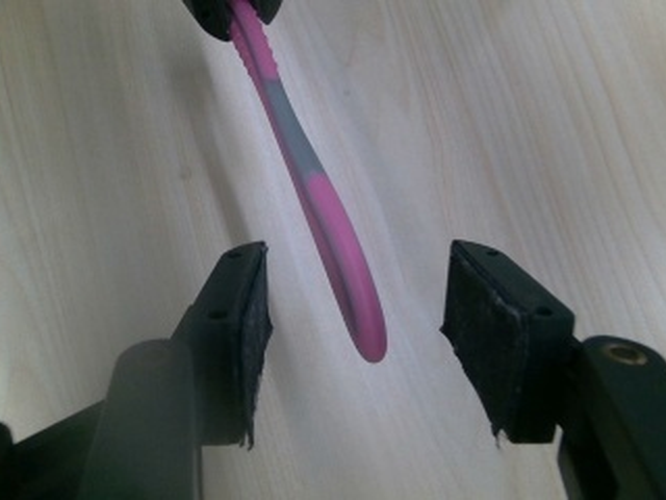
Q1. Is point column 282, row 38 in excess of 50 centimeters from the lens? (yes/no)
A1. No

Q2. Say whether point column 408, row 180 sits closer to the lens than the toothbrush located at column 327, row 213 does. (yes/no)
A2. No

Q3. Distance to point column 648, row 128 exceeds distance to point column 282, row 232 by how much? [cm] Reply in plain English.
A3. It's 4.4 centimeters farther away.

